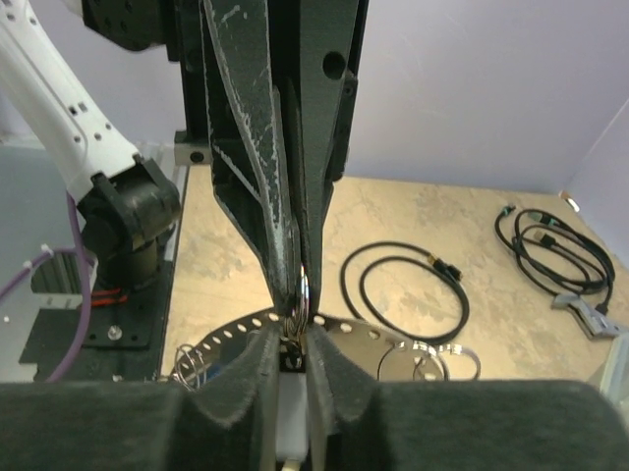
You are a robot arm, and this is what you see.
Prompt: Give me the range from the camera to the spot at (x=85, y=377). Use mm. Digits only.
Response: 393

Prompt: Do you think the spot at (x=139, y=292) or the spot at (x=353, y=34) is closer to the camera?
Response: spot at (x=353, y=34)

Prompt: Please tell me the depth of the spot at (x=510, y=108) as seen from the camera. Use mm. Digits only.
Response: 746

